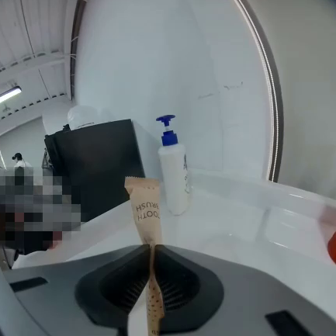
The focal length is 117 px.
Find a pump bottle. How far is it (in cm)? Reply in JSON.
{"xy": [174, 177], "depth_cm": 21.9}
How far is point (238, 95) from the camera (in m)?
0.174
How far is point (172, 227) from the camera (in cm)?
22.0
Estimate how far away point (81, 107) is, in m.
0.740
